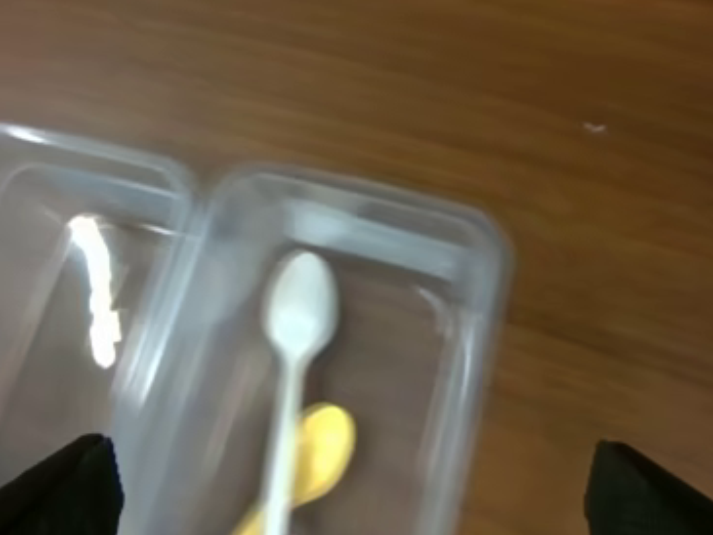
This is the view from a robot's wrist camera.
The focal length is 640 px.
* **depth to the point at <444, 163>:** 0.376 m
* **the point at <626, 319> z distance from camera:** 0.344 m
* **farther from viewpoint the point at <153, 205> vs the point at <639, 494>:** The point at <153, 205>
